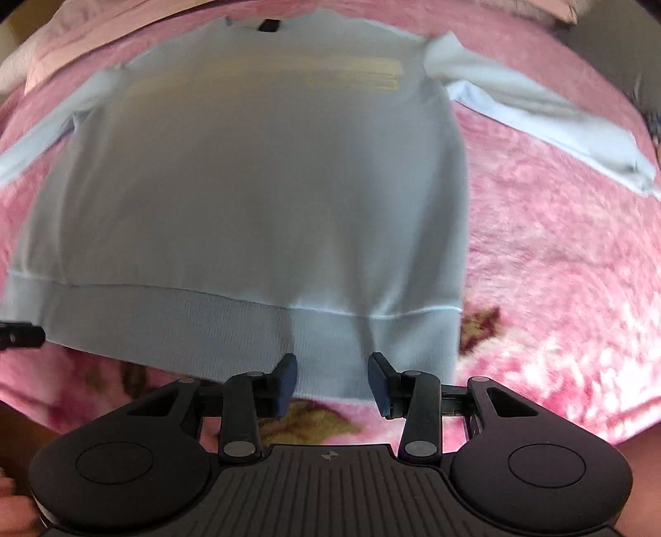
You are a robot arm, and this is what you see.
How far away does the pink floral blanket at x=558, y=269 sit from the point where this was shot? Roughly 0.163 meters.
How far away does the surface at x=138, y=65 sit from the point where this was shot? Roughly 0.296 meters.
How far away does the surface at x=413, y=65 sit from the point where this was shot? Roughly 0.261 meters.
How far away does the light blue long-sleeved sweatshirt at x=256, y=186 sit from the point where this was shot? Roughly 0.203 meters.
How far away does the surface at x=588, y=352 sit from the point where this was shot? Roughly 0.139 meters.
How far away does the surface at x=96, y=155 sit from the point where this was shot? Roughly 0.221 meters.
